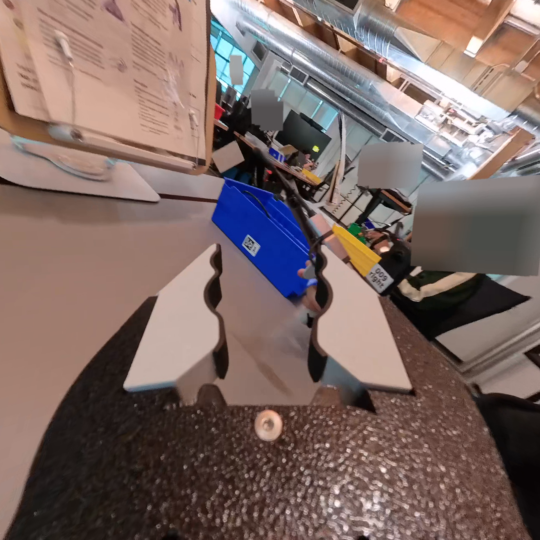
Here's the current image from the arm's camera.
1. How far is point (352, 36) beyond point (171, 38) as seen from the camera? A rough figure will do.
The additional distance from the camera to point (352, 36), beyond point (171, 38), is 2.8 m.
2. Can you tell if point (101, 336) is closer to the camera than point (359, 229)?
yes
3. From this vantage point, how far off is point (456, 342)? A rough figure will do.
Point (456, 342) is at a depth of 3.5 m.
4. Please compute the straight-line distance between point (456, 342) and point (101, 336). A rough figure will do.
In the real scene, point (456, 342) and point (101, 336) are separated by 4.6 m, point to point.
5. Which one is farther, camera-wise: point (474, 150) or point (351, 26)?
Of point (474, 150) and point (351, 26), the camera is farther from point (474, 150).
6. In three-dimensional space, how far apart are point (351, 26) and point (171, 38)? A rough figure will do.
Taking depth into account, point (351, 26) and point (171, 38) are 4.1 m apart.
